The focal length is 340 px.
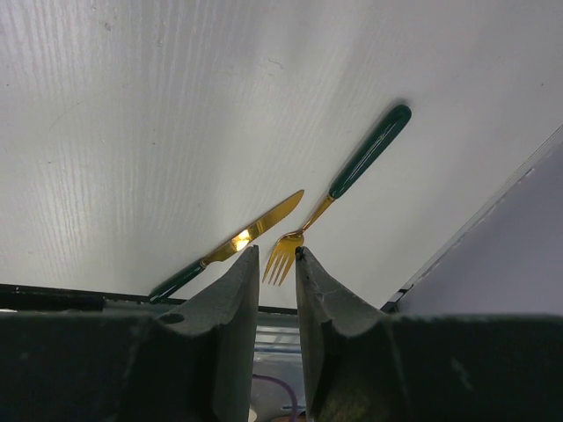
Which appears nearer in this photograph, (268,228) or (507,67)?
(507,67)

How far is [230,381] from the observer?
6.4 cm

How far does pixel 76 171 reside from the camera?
23.1 centimetres

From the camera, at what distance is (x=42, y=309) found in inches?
13.58

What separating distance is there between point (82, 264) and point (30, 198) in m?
0.08

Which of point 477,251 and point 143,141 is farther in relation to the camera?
point 477,251

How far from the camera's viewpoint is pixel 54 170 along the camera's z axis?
0.23 m

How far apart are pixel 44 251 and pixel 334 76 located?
0.27 metres

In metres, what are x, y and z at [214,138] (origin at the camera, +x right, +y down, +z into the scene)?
(-0.044, -0.048, 0.224)

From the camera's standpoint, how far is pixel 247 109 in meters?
0.21

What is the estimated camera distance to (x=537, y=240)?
0.32m

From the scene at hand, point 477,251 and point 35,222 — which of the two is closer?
point 35,222

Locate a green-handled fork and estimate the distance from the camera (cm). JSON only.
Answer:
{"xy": [352, 180], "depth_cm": 24.8}

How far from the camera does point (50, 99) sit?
0.19 metres

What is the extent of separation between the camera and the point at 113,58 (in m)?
0.18

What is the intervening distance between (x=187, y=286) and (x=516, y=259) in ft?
1.07

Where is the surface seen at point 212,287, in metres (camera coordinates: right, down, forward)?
(-0.020, 0.022, 0.098)

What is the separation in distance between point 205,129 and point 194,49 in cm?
4.9
